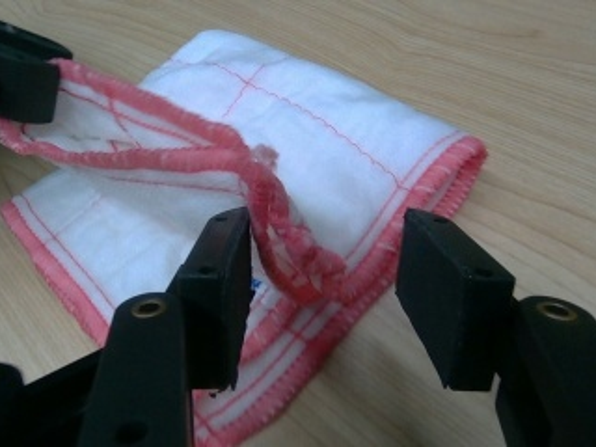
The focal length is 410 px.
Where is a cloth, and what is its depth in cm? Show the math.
Location: (334, 144)
Edges: (71, 61), (362, 312)
Apparent span = √((362 − 71)² + (312 − 61)²) = 384 px
Actual span ≈ 13.1 cm
Distance from the camera = focal length × actual span ÷ apparent span = 410 × 13.1 ÷ 384 = 14.0 cm
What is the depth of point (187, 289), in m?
0.071
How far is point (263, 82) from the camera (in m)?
0.166
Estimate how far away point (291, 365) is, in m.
0.127
